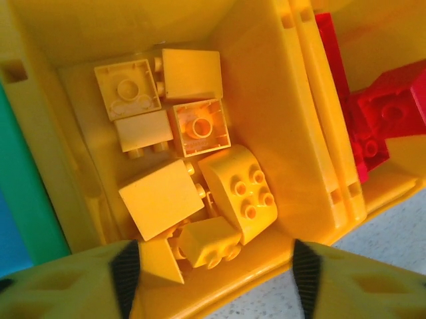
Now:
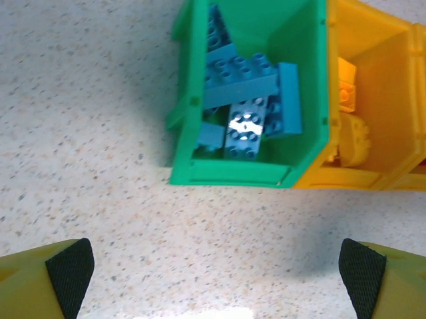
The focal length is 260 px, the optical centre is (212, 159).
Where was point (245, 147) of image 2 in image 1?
out of view
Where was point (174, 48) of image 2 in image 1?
out of view
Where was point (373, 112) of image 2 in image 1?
[262, 140]
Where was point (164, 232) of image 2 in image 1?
out of view
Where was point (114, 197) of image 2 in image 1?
out of view
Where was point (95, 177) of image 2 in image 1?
out of view
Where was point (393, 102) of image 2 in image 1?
[284, 128]
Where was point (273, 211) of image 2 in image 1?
out of view
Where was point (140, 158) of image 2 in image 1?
out of view
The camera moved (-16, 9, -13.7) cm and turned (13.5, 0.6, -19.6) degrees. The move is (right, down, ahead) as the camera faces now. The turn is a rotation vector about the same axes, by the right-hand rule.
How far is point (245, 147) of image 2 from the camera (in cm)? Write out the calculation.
In image 1: out of view, so can't triangulate
Depth ≈ 23.8 cm
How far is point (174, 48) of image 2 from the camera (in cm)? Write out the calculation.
In image 1: out of view, so can't triangulate
Depth ≈ 25.4 cm
